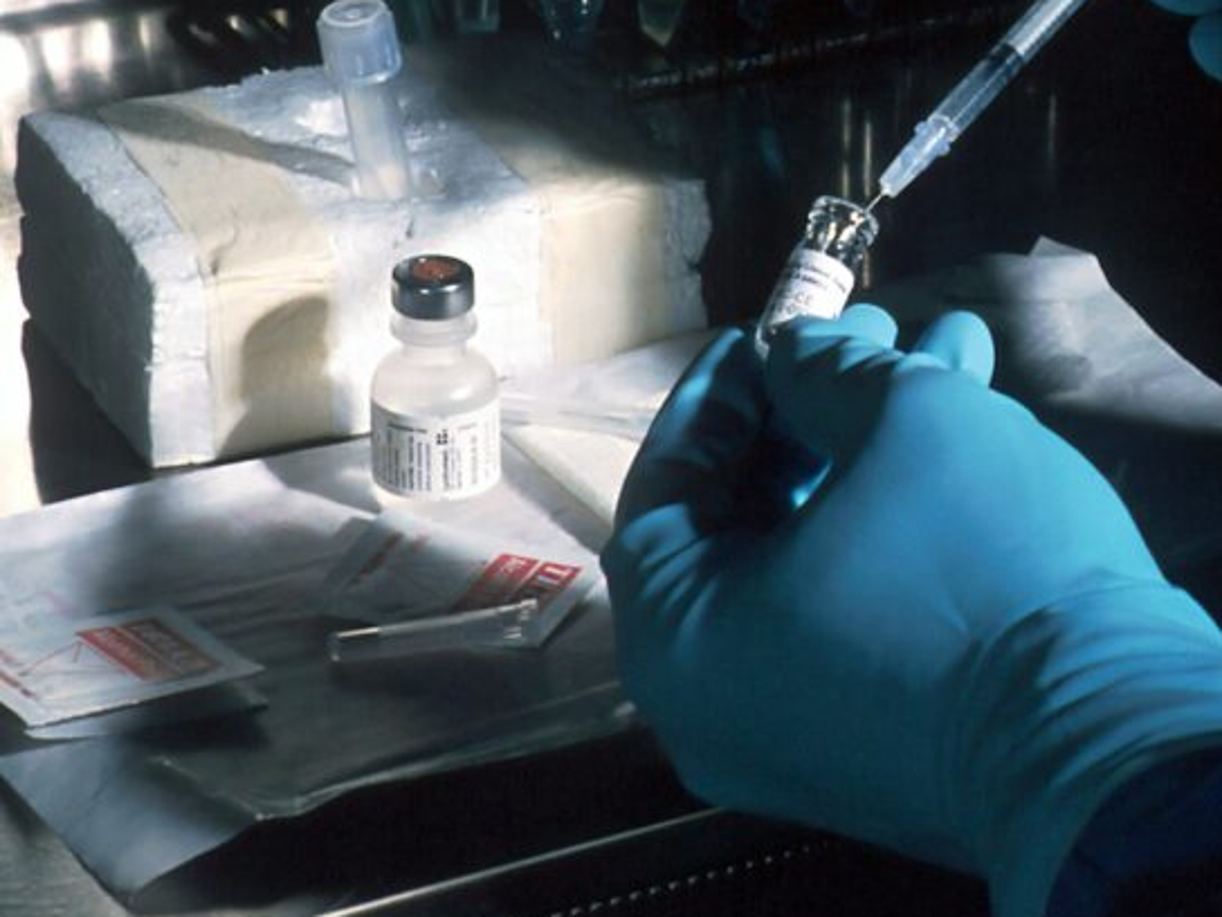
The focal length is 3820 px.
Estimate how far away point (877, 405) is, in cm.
71.2
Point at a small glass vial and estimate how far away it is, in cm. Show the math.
Position in the image: (434, 389)
Endpoints: (434, 255), (434, 500)
Apparent span = 500 - 255 = 245 px
Actual span: about 5.2 cm
Depth = focal length * actual span / apparent span = 3820 * 5.2 / 245 = 81.1 cm
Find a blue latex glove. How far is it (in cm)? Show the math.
Position in the image: (901, 607)
Endpoints: (654, 428), (1131, 774)
Apparent span = sqrt((1131 - 654)^2 + (774 - 428)^2) = 589 px
Actual span: about 10.7 cm
Depth = focal length * actual span / apparent span = 3820 * 10.7 / 589 = 69.4 cm
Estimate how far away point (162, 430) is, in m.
0.82
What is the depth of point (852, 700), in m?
0.69
